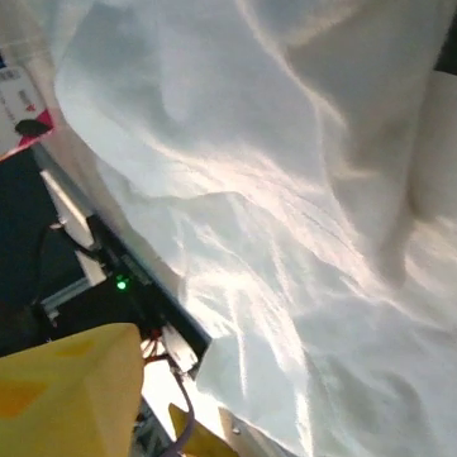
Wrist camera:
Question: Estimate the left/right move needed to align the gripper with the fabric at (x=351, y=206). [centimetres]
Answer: 0.9 centimetres to the right

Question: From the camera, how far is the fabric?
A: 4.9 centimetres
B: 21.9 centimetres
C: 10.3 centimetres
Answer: C

